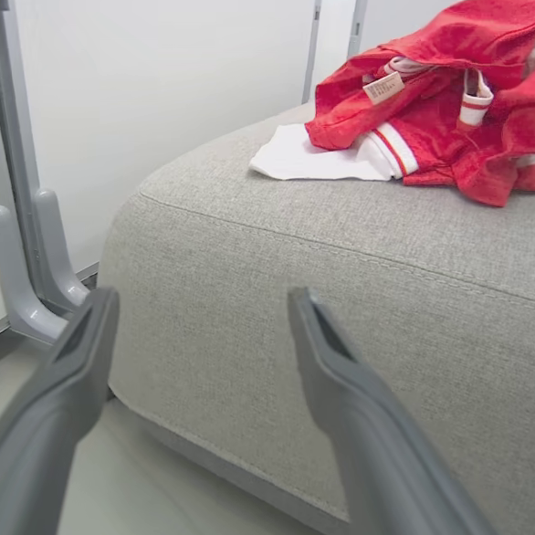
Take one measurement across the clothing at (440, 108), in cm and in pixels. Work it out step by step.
Physical span ≈ 14.0 cm
Edge pixels: (431, 185), (454, 4)
Span in the image = √((454 − 431)² + (185 − 4)²) = 182 px
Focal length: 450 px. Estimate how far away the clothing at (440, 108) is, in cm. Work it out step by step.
Depth = focal length × physical span / span in the image = 450 × 14.0 / 182 = 34.6 cm
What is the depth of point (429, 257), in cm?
28.4
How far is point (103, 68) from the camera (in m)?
0.688
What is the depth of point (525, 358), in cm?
25.1
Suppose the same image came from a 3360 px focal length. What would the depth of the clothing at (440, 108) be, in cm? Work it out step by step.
Depth = focal length × physical span / span in the image = 3360 × 14.0 / 182 = 258.5 cm
